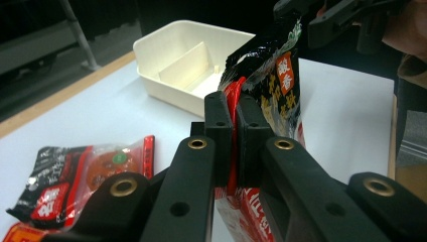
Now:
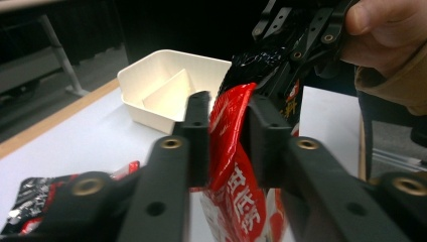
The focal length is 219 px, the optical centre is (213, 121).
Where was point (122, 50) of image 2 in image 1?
[136, 27]
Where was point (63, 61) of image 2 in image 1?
[79, 35]
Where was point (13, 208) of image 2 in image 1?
[31, 175]
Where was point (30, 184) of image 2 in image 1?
[47, 152]
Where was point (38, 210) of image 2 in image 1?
[55, 178]
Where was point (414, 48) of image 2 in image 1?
out of view
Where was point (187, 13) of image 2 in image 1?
out of view
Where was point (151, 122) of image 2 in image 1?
[167, 96]
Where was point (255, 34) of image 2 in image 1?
moved
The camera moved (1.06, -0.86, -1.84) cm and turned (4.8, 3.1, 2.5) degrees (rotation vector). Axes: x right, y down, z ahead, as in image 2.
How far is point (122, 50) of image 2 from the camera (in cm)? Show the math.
Same point in image 1: (136, 27)
Lens distortion: small
With the camera's turn undone = (136, 27) rotated by (-4.8, -3.1, -2.5) degrees = (121, 50)
Shift in x = 121 - 122 = -1 px, too small to triangulate
Estimated depth: about 246.4 cm
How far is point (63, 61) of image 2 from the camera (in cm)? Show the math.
Same point in image 1: (79, 35)
Lens distortion: small
With the camera's turn undone = (79, 35) rotated by (-4.8, -3.1, -2.5) degrees = (63, 59)
Shift in y = 59 - 61 = -2 px, too small to triangulate
Estimated depth: about 155.6 cm
